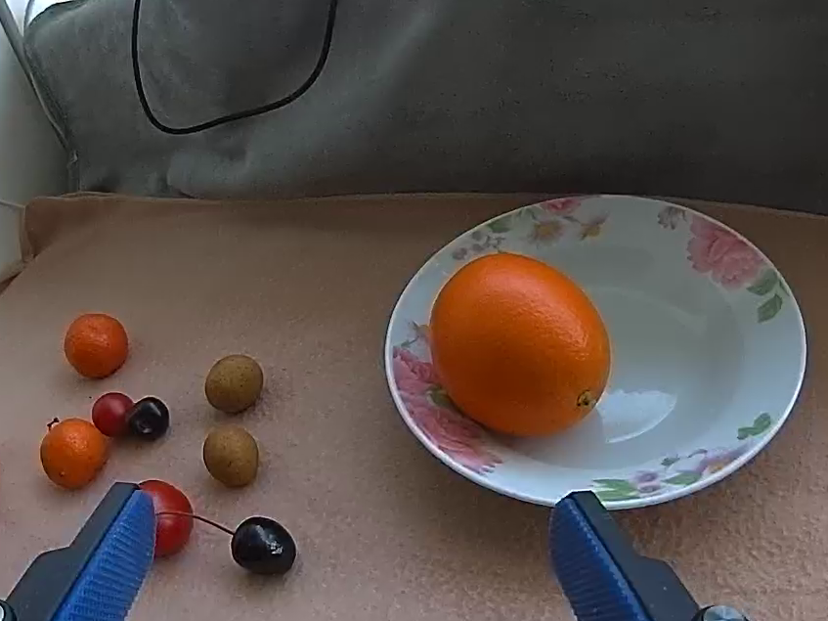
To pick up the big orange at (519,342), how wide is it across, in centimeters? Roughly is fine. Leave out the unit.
7
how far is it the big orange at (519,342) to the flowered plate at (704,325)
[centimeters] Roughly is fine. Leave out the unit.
10
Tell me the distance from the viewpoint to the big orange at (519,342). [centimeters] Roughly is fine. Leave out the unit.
20
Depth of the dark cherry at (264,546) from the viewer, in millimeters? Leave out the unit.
213
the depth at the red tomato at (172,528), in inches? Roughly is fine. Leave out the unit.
9
